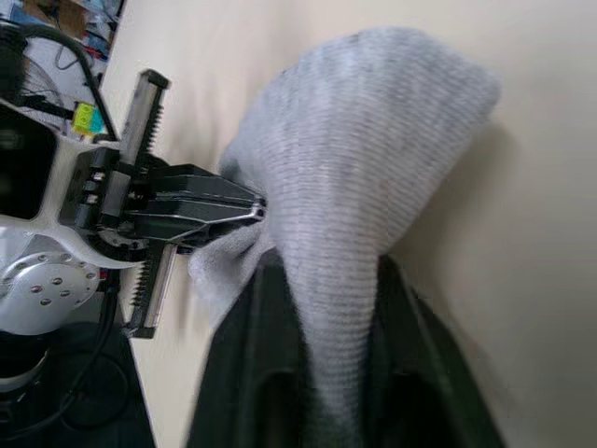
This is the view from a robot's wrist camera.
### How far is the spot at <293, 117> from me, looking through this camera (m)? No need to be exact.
around 0.07 m

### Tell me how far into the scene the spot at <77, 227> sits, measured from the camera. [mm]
around 155 mm

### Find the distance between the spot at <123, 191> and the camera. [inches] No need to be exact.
around 6 in

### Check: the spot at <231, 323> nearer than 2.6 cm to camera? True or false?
false

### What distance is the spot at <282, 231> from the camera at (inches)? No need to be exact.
around 3 in

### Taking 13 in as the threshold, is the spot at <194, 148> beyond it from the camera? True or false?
false

